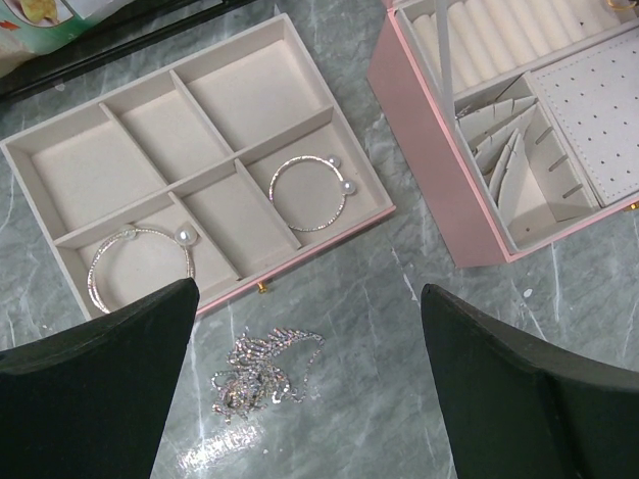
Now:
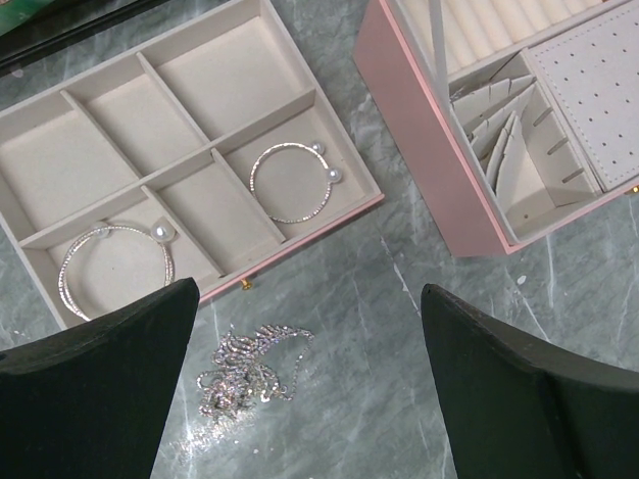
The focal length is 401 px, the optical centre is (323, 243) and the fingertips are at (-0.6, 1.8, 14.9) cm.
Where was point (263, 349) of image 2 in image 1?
[275, 351]
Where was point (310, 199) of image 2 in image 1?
[325, 209]
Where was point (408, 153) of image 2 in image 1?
[417, 168]
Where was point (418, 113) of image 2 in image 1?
[426, 130]
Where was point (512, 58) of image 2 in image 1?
[516, 80]
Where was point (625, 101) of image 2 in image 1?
[623, 123]
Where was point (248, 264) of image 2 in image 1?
[264, 268]
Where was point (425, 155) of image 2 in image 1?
[433, 169]
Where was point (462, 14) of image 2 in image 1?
[469, 39]
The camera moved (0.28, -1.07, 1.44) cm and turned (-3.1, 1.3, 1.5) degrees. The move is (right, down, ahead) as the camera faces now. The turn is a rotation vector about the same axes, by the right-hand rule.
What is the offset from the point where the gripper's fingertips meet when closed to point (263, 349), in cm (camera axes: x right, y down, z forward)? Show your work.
Same point in image 1: (275, 351)
Lens distortion: small
Without the rotation = (275, 351) rotated by (3.1, -1.3, -1.5) degrees = (269, 330)
Disparity in y = 330 − 349 = -19 px
Pixels from centre = 330 − 243 = 87 px
Depth = (focal length × move down − pixels from centre × move ahead) / disparity = (401 × (-1.07) − 87 × 1.44) / (-19) = (-429.07 − 125.28) / (-19) = -554.35 / (-19) = 29.2 cm
Right of the camera = (x − centre x) × depth / focal length = (263 − 323) × 29.2 / 401 = -4.4 cm
Down from the camera = (y − centre y) × depth / focal length = (349 − 243) × 29.2 / 401 = 7.7 cm
Offset = (right, down, depth) − fingertips = (-4.4, 7.7, 29.2) − (-0.6, 1.8, 14.9) = (-3.8, 5.9, 14.3) cm
Between the fingers? no
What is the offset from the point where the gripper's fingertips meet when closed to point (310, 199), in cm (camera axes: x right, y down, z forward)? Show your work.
Same point in image 1: (325, 209)
Lens distortion: small
Without the rotation = (325, 209) rotated by (3.1, -1.3, -1.5) degrees = (315, 187)
Disparity in y = 187 − 199 = -12 px
Pixels from centre = 187 − 243 = -56 px
Depth = (focal length × move down − pixels from centre × move ahead) / disparity = (401 × (-1.07) − (-56) × 1.44) / (-12) = (-429.07 − (-80.64)) / (-12) = -348.43 / (-12) = 29.0 cm
Right of the camera = (x − centre x) × depth / focal length = (310 − 323) × 29.0 / 401 = -0.9 cm
Down from the camera = (y − centre y) × depth / focal length = (199 − 243) × 29.0 / 401 = -3.2 cm
Offset = (right, down, depth) − fingertips = (-0.9, -3.2, 29.0) − (-0.6, 1.8, 14.9) = (-0.3, -5.0, 14.1) cm
Between the fingers? no
